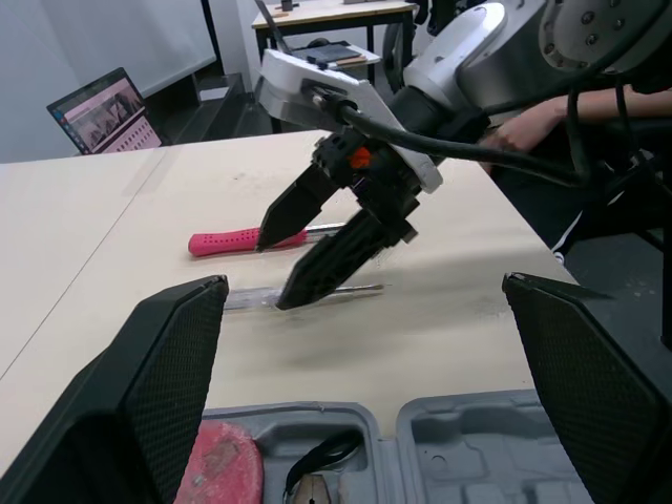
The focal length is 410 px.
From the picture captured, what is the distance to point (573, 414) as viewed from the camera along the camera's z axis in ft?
0.241

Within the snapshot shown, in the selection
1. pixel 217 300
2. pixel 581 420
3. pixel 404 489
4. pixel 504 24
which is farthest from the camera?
pixel 504 24

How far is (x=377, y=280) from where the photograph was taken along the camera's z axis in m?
0.319

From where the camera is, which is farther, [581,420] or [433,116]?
[433,116]

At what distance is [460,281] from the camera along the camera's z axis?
311mm

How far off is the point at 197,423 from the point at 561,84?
0.730 ft

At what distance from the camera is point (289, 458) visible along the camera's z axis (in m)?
0.202

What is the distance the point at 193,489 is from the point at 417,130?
0.679ft

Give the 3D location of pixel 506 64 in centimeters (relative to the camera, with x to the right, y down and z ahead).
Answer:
(8.8, -9.5, 21.0)

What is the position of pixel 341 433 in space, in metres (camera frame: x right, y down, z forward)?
(0.003, 0.092, 0.206)

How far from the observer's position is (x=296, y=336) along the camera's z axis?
274 millimetres

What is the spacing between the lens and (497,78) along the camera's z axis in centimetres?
21.4

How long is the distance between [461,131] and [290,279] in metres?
0.134

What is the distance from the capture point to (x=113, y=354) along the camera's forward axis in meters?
0.063

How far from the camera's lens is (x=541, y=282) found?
90mm

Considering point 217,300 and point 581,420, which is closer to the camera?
point 581,420

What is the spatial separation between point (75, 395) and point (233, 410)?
6.60 inches

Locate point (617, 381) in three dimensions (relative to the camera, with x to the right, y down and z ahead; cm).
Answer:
(4.3, 2.0, 6.2)

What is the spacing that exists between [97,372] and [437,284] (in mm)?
274

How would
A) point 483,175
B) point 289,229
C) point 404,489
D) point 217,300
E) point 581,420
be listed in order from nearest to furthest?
point 581,420, point 217,300, point 404,489, point 289,229, point 483,175

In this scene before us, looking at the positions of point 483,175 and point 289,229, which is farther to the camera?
point 483,175

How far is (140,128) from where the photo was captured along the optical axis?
1.095 m

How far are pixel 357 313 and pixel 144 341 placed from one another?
232mm
